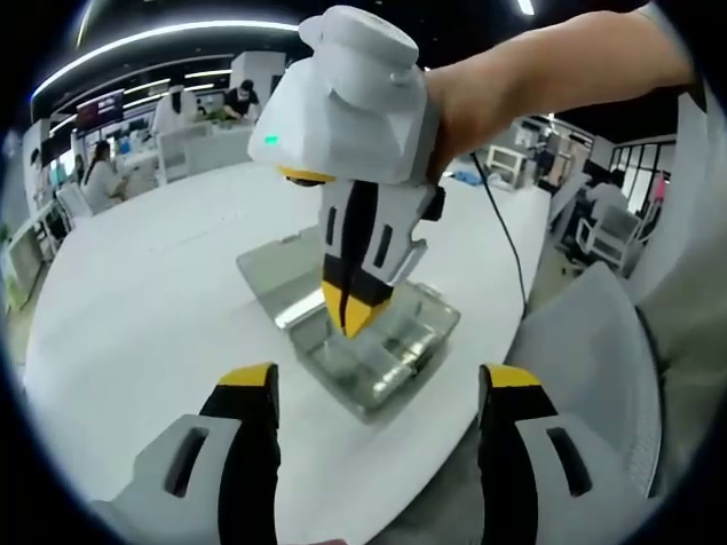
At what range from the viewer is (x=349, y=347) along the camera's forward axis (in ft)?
0.908

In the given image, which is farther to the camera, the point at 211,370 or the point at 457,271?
the point at 457,271

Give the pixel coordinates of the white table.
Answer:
[147, 295]

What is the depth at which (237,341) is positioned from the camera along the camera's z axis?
0.263m

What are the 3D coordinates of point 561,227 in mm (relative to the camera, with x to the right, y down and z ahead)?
(2447, -539, 2241)

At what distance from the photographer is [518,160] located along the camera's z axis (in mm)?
1011

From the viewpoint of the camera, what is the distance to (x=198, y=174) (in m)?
0.845

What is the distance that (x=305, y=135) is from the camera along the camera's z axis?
7.1 cm

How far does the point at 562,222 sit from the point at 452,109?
10.677ft

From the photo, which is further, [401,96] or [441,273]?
[441,273]

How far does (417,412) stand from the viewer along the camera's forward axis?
217 millimetres

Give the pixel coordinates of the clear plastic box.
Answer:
(376, 347)

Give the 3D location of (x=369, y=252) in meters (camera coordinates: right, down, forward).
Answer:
(0.003, -0.012, 0.148)

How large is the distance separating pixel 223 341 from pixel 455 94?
12.98 inches

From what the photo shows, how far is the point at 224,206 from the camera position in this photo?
568 mm

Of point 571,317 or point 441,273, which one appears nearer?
point 571,317

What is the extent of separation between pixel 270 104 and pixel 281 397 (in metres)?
0.247

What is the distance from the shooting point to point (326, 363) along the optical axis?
256mm

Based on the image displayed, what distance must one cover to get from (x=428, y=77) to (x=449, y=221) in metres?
0.526
